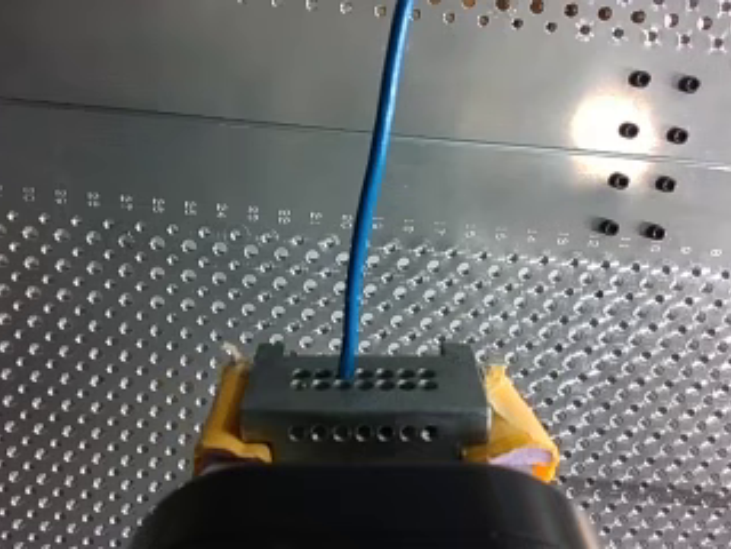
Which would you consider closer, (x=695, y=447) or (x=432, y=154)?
(x=432, y=154)

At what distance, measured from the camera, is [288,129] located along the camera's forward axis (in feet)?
1.39

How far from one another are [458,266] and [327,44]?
0.16m

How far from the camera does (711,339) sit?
46.9 cm

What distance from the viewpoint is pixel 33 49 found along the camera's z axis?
40.7cm

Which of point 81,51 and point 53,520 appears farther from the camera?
point 53,520

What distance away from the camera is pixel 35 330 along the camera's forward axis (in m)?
0.46

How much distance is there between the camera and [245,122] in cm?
42.5

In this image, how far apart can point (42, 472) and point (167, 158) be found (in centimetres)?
24.6

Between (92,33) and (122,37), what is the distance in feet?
0.06

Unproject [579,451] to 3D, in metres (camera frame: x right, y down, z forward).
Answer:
(0.152, 0.126, 0.491)

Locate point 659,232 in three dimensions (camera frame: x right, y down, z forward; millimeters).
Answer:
(187, -27, 446)

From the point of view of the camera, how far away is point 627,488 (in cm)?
50.0

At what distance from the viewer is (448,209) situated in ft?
1.44

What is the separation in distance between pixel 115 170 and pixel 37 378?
158 millimetres

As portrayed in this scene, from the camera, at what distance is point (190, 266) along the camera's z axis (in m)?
0.45

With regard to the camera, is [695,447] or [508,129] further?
[695,447]
